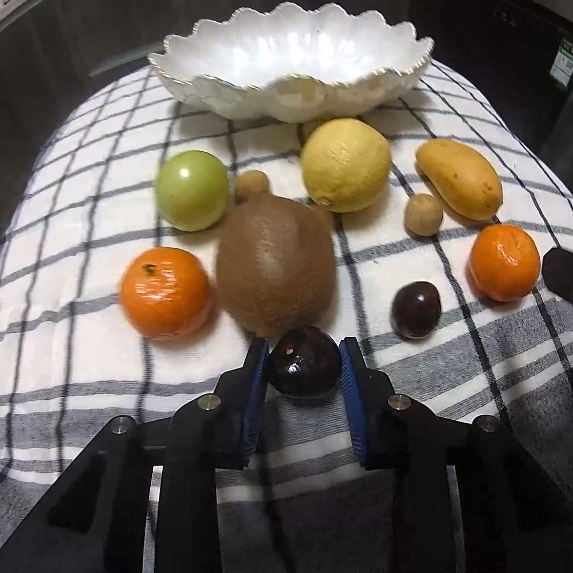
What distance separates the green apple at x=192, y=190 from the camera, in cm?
15.2 cm.
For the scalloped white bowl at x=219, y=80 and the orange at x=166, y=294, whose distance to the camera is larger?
The scalloped white bowl.
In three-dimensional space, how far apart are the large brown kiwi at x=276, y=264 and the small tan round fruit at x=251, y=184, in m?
0.085 m.
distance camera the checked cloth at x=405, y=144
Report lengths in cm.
23.2 cm.
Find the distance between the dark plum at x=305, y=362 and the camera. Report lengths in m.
0.107 m.
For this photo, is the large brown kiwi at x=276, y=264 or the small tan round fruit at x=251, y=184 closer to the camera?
The large brown kiwi.
